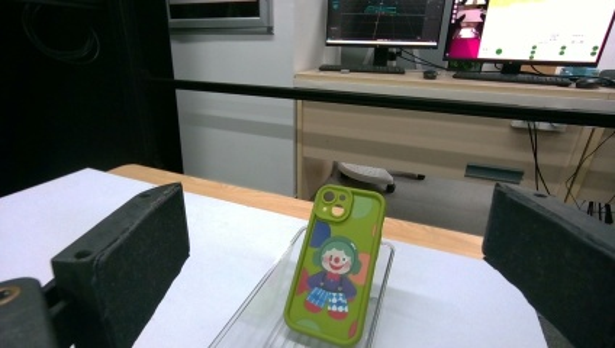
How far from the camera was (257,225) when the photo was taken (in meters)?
0.486

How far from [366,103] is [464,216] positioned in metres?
1.072

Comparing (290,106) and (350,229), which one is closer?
(350,229)

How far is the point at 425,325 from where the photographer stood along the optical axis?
316 mm

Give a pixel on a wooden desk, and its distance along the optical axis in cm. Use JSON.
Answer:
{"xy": [437, 138], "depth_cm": 137.3}

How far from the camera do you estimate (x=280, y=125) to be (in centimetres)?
162.7

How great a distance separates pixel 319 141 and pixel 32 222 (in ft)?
4.122

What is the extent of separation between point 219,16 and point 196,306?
1536mm

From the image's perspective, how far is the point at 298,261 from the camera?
323 mm

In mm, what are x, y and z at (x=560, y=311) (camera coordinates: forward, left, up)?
(71, -58, -31)

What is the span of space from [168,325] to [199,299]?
0.040m

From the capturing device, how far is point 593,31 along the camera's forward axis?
1263 millimetres

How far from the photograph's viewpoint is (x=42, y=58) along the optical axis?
1.251 meters

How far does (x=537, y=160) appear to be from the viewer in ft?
4.084

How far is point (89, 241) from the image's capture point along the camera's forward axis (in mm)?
63

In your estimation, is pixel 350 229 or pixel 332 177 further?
pixel 332 177

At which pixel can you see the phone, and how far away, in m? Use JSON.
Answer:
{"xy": [334, 280], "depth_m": 0.309}

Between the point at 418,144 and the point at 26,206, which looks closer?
the point at 26,206

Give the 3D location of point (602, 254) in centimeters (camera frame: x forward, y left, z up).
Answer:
(6.1, -5.8, -1.6)
